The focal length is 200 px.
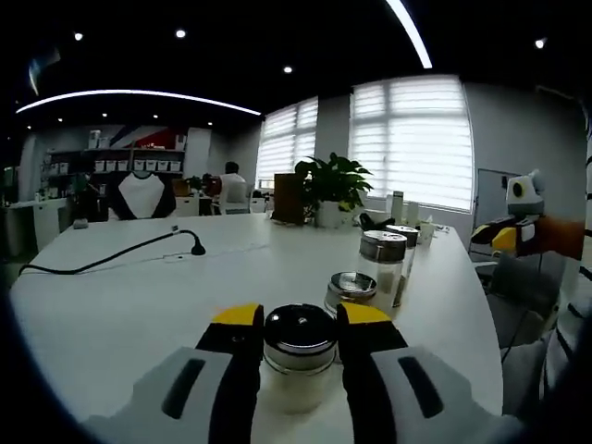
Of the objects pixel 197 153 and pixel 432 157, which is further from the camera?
pixel 197 153

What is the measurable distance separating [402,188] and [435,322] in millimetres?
2245

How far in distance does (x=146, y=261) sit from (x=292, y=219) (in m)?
0.72

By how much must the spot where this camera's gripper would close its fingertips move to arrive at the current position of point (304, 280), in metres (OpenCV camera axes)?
(0.007, 0.062, 0.221)

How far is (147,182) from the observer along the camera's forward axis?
34.52 inches

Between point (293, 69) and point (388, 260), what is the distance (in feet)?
11.06

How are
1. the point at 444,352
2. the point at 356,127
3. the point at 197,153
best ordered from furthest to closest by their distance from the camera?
the point at 197,153 → the point at 356,127 → the point at 444,352

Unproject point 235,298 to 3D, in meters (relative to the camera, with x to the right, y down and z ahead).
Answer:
(-0.099, 0.117, 0.259)

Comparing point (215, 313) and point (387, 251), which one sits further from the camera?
point (215, 313)

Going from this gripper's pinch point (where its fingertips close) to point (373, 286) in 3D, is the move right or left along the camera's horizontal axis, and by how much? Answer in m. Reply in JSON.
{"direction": "right", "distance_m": 0.062}

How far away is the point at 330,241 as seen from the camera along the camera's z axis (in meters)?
0.65

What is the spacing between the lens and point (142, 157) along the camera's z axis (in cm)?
318.8

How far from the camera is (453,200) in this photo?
1.69 m

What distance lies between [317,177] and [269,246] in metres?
0.48

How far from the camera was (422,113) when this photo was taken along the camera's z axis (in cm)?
181.0

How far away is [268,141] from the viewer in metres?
3.97

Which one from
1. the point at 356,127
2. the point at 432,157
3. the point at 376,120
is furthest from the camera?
the point at 356,127

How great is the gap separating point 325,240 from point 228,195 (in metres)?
2.15

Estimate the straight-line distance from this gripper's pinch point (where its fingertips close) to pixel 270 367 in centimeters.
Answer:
5.5

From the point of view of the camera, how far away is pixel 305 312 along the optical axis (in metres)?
0.10

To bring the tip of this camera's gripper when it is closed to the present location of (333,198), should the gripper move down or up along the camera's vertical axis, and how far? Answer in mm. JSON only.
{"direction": "up", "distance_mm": 151}

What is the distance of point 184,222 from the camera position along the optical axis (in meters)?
0.75

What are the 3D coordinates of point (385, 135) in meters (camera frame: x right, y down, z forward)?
(1.083, -1.099, 2.216)

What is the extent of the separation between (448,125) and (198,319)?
2.62 m

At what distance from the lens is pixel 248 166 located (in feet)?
14.71

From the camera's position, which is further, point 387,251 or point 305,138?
point 305,138

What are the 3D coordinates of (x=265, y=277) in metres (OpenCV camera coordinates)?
(-0.067, 0.107, 0.342)
